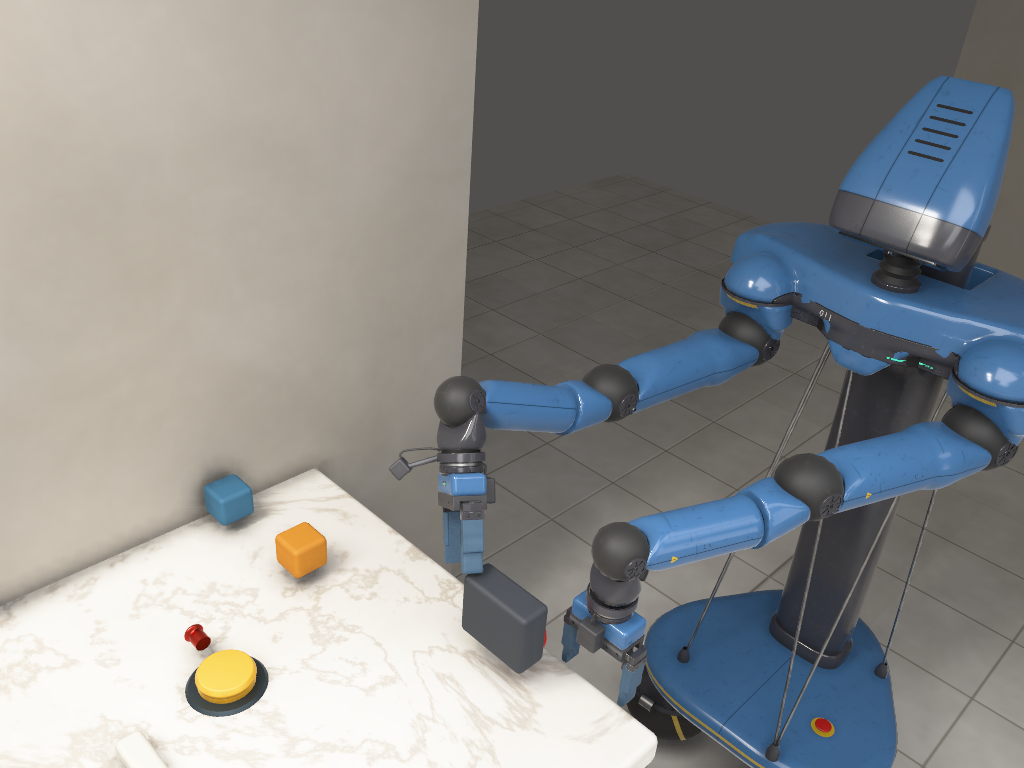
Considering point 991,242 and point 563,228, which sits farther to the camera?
point 563,228

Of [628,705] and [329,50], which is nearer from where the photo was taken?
[329,50]

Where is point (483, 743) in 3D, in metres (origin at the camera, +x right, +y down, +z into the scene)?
(-0.037, 0.465, 1.173)

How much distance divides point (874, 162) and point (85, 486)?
1.31 m

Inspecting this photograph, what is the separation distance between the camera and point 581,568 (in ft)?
8.70

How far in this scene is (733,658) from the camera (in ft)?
6.65

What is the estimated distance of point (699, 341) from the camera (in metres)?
1.61

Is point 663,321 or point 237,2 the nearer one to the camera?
point 237,2

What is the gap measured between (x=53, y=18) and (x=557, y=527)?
2.07m

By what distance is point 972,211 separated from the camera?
4.416ft

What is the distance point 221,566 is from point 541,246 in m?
3.61

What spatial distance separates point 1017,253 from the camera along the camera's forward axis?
3.50 metres

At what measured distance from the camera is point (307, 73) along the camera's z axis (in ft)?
4.35

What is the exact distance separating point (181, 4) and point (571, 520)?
6.600 ft

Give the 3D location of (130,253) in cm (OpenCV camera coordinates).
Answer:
(-52.3, -17.9, 124.2)

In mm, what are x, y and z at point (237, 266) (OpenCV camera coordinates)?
(-416, -178, 1372)

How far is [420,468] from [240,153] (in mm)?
798

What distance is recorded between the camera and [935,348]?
1.46 metres

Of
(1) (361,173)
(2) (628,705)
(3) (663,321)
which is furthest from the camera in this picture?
(3) (663,321)

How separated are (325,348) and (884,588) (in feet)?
6.29

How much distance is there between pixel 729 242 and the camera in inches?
200.34

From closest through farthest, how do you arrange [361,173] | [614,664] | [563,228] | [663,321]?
[361,173] < [614,664] < [663,321] < [563,228]

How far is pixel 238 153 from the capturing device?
1.30 m
